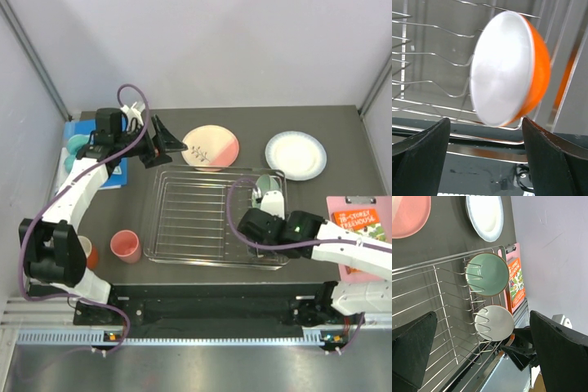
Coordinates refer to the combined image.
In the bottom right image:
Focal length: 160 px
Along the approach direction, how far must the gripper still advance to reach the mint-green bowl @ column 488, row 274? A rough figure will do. ~24 cm.
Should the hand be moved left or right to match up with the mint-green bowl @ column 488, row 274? Right.
